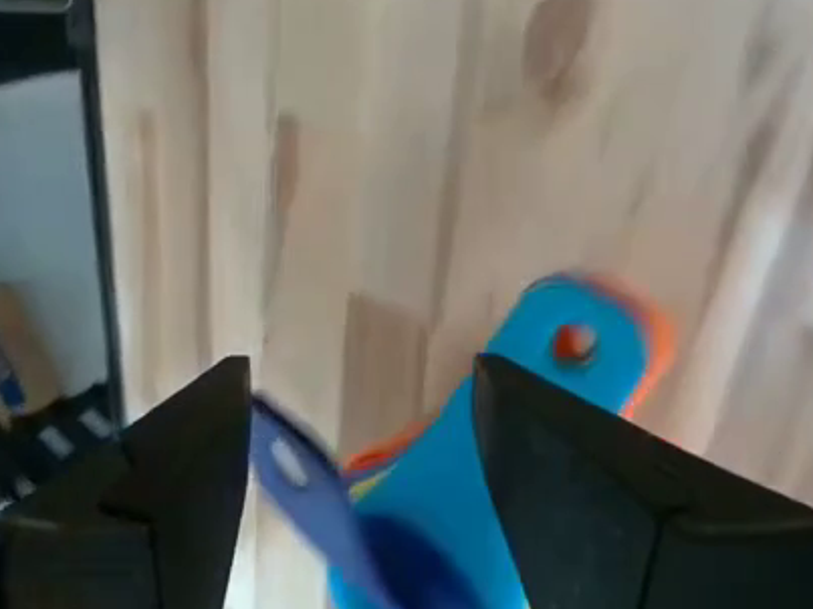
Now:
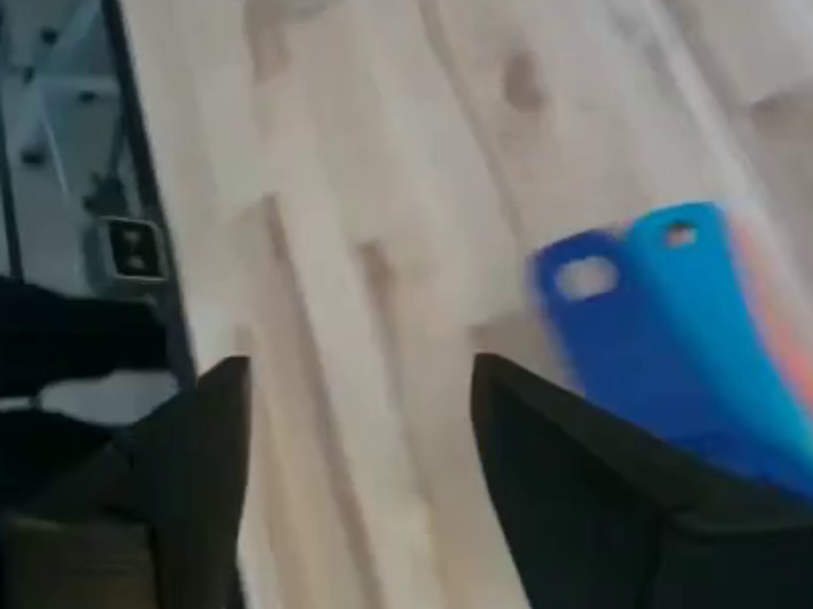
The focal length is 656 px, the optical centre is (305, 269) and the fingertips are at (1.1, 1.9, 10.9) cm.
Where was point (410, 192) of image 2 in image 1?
[352, 88]
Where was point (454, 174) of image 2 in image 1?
[411, 105]
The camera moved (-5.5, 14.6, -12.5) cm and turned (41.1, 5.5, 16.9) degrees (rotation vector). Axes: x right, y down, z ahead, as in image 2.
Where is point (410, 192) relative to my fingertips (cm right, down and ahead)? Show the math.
Same point in image 1: (352, 88)
Lens distortion: small
Without the rotation = (352, 88) rotated by (-41.1, -5.5, -16.9) degrees = (305, 581)
Disparity in y = 581 - 192 = 389 px
Pixels from centre = 581 - 269 = 312 px
Depth = (focal length * move down - pixels from centre * move ahead) / disparity = (656 * 14.6 - 312 * (-12.5)) / 389 = (9577.6 - (-3900)) / 389 = 13477.6 / 389 = 34.6 cm
Right of the camera = (x - centre x) * depth / focal length = (410 - 305) * 34.6 / 656 = 5.5 cm
Down from the camera = (y - centre y) * depth / focal length = (192 - 269) * 34.6 / 656 = -4.1 cm
From the fingertips = (right, down, depth) - fingertips = (5.5, -4.1, 34.6) - (1.1, 1.9, 10.9) = (4.4, -6.0, 23.7) cm
Between the fingers? no
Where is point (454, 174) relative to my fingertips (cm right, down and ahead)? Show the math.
Same point in image 1: (411, 105)
Lens distortion: small
Without the rotation = (411, 105) rotated by (-41.1, -5.5, -16.9) degrees = (370, 579)
Disparity in y = 579 - 174 = 405 px
Pixels from centre = 579 - 269 = 310 px
Depth = (focal length * move down - pixels from centre * move ahead) / disparity = (656 * 14.6 - 310 * (-12.5)) / 405 = (9577.6 - (-3875)) / 405 = 13452.6 / 405 = 33.2 cm
Right of the camera = (x - centre x) * depth / focal length = (454 - 305) * 33.2 / 656 = 7.5 cm
Down from the camera = (y - centre y) * depth / focal length = (174 - 269) * 33.2 / 656 = -4.8 cm
From the fingertips = (right, down, depth) - fingertips = (7.5, -4.8, 33.2) - (1.1, 1.9, 10.9) = (6.4, -6.7, 22.3) cm
Between the fingers? no
